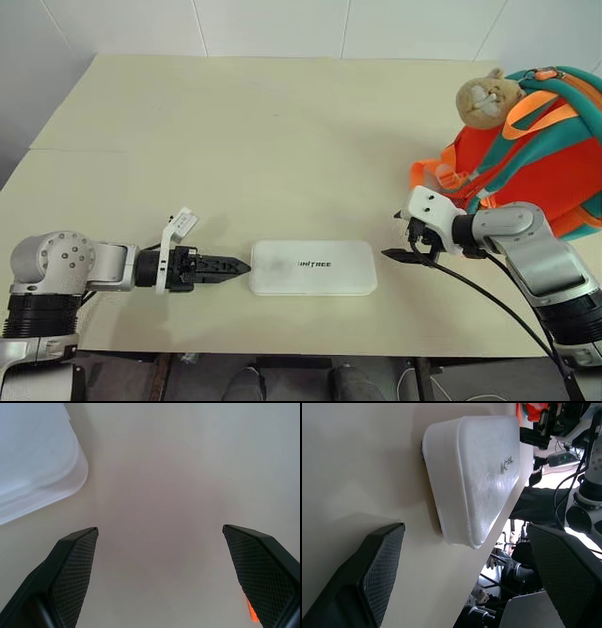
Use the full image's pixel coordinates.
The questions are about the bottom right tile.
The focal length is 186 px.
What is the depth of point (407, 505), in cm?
11.1
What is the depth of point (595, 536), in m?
0.351
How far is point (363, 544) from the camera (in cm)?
7.0
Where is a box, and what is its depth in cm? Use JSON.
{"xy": [475, 473], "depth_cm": 10.5}
